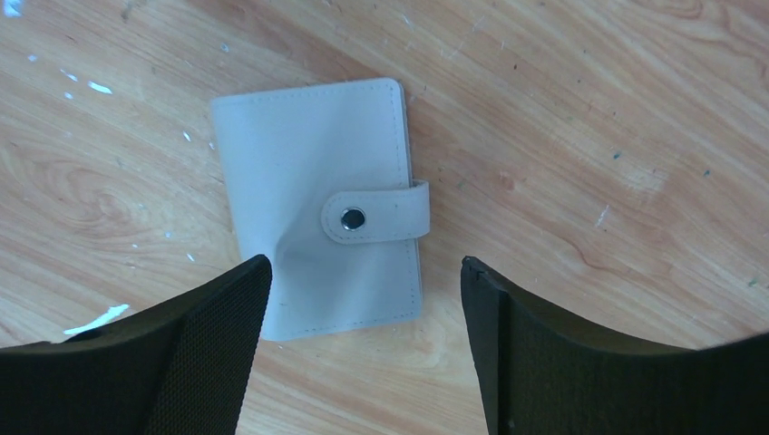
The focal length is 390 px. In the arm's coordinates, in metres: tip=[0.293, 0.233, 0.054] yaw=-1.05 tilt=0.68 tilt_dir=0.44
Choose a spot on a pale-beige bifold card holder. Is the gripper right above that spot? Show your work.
Pale-beige bifold card holder: pixel (329, 204)
Spot straight below the gripper: (364, 255)
Offset right in the picture ≈ -0.013 m
Offset up in the picture ≈ 0.023 m
Picture right, in the arm's axes = (cos(yaw), sin(yaw)) = (cos(-1.05), sin(-1.05)) = (0.498, -0.867)
Picture up, in the arm's axes = (-sin(yaw), cos(yaw)) = (0.867, 0.498)
Move = offset right · picture right + offset up · picture up = -0.013 · (0.498, -0.867) + 0.023 · (0.867, 0.498) = (0.013, 0.023) m
New position = tip + move = (0.293, 0.233) + (0.013, 0.023) = (0.306, 0.256) m
Distance to move = √(0.013² + 0.023²) = 0.026 m
Lined up (within 0.02 m)? 0.026 ≥ 0.02, so no
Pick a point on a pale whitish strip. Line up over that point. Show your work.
Pale whitish strip: pixel (94, 86)
Spot straight below the gripper: (364, 255)
Offset right in the picture ≈ -0.110 m
Offset up in the picture ≈ 0.070 m
Picture right, in the arm's axes = (cos(yaw), sin(yaw)) = (cos(-1.05), sin(-1.05)) = (0.498, -0.867)
Picture up, in the arm's axes = (-sin(yaw), cos(yaw)) = (0.867, 0.498)
Move = offset right · picture right + offset up · picture up = -0.110 · (0.498, -0.867) + 0.070 · (0.867, 0.498) = (0.006, 0.130) m
New position = tip + move = (0.293, 0.233) + (0.006, 0.130) = (0.299, 0.363) m
Distance to move = √(0.006² + 0.130²) = 0.130 m
Lined up before the move (within 0.02 m)? 0.130 ≥ 0.02, so no
